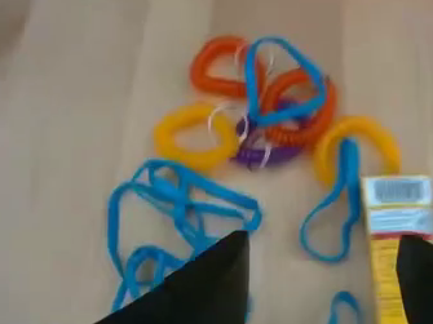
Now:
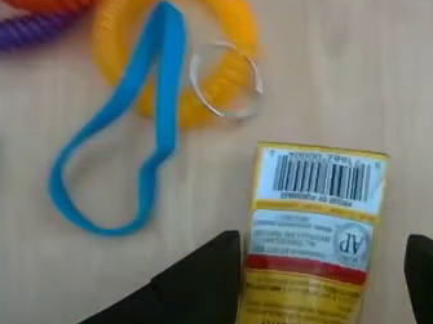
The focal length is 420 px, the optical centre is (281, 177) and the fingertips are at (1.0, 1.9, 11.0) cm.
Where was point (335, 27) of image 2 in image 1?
out of view
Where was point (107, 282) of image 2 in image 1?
[326, 287]
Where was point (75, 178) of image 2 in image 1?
[308, 232]
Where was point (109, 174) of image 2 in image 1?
[325, 230]
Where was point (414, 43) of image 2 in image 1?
out of view
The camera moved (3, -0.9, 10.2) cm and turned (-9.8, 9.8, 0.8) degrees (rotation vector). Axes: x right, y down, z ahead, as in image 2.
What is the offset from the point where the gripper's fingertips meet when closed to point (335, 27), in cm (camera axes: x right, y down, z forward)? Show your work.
Match in image 1: out of view, so can't triangulate
Depth by eye ~ 12.8 cm
Right of the camera = (x - centre x) * depth / focal length = (335 - 281) * 12.8 / 420 = 1.6 cm
Down from the camera = (y - centre y) * depth / focal length = (27 - 177) * 12.8 / 420 = -4.6 cm
From the fingertips = (right, down, depth) - fingertips = (1.6, -4.6, 12.8) - (1.0, 1.9, 11.0) = (0.6, -6.5, 1.8) cm
Is that point where the fingertips would close? no
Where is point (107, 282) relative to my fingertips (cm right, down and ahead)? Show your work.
Match in image 1: (326, 287)
Lens distortion: small
Without the rotation = (326, 287) rotated by (9.8, -9.8, -0.8) degrees = (255, 212)
Parallax in x = 255 - 107 = 148 px
Pixels from centre = 255 - 281 = -26 px
Depth = (focal length * move right - pixels from centre * move ahead) / parallax = (420 * 3 - (-26) * 10.2) / 148 = (1260 - (-265.2)) / 148 = 1525.2 / 148 = 10.3 cm
Right of the camera = (x - centre x) * depth / focal length = (107 - 281) * 10.3 / 420 = -4.3 cm
Down from the camera = (y - centre y) * depth / focal length = (282 - 177) * 10.3 / 420 = 2.6 cm
From the fingertips = (right, down, depth) - fingertips = (-4.3, 2.6, 10.3) - (1.0, 1.9, 11.0) = (-5.3, 0.7, -0.7) cm
Is that point where the fingertips would close? no
